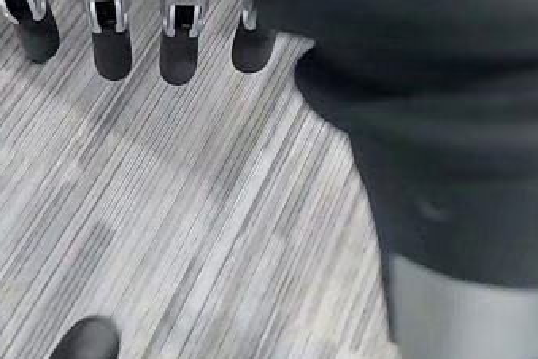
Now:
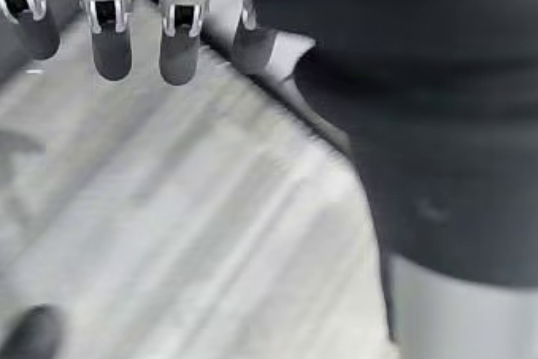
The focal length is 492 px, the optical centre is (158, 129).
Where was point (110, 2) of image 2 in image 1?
on the gripper
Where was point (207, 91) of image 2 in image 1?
out of view
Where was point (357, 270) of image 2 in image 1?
hidden
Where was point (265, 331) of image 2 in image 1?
hidden
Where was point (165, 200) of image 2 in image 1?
hidden
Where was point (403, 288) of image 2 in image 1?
on the gripper
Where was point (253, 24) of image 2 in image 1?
on the gripper
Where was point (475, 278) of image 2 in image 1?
on the gripper
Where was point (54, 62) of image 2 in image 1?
out of view
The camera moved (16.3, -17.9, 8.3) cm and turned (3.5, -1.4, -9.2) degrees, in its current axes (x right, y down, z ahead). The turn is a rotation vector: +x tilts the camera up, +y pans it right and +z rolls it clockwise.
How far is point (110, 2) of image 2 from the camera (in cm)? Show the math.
Match in image 1: it moves with the camera, so can't triangulate
Depth by eye ≈ 17.0 cm
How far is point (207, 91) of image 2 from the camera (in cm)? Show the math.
Match in image 1: out of view, so can't triangulate
Depth by eye ≈ 74.5 cm
